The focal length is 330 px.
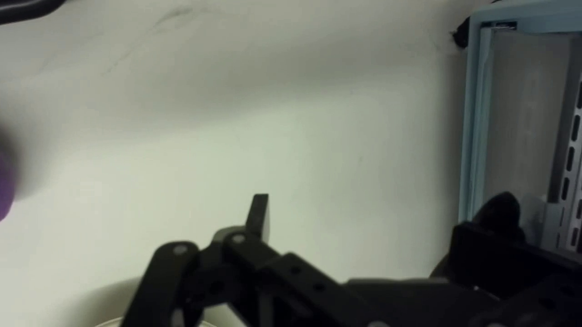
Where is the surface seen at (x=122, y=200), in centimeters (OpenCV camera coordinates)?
(-12.8, 2.8, 25.1)

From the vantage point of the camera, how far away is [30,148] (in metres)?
0.228

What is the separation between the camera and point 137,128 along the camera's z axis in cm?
23.6

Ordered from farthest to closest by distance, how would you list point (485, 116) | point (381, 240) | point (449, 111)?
point (381, 240)
point (449, 111)
point (485, 116)

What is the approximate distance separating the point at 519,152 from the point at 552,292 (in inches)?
9.20

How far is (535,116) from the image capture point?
292mm

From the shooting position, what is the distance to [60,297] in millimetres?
268

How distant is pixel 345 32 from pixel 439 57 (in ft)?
0.264

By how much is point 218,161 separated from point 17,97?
0.134m

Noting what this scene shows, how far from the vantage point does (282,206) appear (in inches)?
11.00

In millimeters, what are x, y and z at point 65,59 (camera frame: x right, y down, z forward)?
(-145, -68, 214)

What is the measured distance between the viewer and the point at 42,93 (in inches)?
8.60

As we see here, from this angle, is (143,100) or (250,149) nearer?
(143,100)

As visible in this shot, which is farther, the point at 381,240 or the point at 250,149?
the point at 381,240

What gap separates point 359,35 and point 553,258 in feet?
0.612

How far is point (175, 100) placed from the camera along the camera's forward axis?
23.5 cm

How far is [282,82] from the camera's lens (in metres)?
0.244

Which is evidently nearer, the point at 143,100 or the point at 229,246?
the point at 229,246

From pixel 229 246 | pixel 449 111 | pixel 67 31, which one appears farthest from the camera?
pixel 449 111

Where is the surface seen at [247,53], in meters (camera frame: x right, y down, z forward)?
(-0.031, -0.078, 0.233)

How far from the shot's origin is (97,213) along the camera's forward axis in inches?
9.89

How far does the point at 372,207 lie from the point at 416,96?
4.01 inches

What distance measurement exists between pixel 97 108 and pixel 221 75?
8.7cm
